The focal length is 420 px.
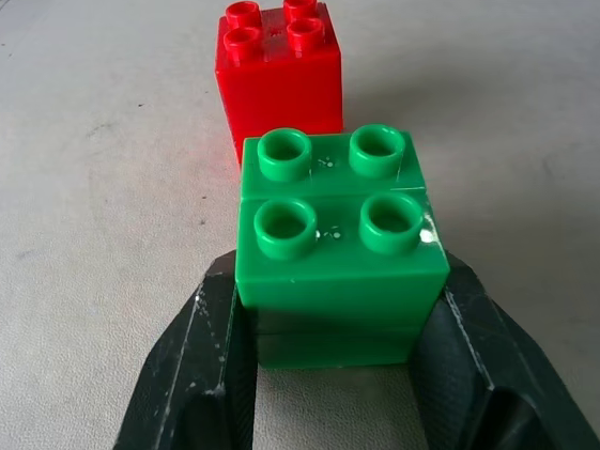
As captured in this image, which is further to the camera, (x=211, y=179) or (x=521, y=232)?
(x=211, y=179)

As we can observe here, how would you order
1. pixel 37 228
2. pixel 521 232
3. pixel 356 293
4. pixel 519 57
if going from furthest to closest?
pixel 519 57 → pixel 37 228 → pixel 521 232 → pixel 356 293

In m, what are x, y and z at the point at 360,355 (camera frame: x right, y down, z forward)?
(0.012, 0.025, 0.081)

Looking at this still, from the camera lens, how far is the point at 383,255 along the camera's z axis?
2.69 inches

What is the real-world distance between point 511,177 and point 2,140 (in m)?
0.172

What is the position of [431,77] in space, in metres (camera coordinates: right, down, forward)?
(0.045, -0.051, 0.146)

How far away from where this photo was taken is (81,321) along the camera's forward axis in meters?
0.098

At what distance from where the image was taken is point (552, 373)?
63 millimetres

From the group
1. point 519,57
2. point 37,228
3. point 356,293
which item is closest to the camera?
point 356,293

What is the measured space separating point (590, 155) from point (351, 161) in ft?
0.254

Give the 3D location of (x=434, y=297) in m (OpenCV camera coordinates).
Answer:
(0.023, 0.012, 0.072)

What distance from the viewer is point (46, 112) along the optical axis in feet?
0.525

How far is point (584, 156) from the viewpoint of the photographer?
116 mm

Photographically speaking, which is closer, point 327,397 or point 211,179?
point 327,397

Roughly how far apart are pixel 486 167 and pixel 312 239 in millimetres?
70

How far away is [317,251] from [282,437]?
3.6 cm

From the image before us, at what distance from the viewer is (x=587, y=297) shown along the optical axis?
0.086 m

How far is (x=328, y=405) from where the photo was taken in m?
0.078

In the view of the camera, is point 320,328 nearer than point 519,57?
Yes

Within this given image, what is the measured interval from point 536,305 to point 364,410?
39mm

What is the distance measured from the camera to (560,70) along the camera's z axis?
14.2cm

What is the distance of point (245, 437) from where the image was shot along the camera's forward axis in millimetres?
73

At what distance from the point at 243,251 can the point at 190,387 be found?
23mm
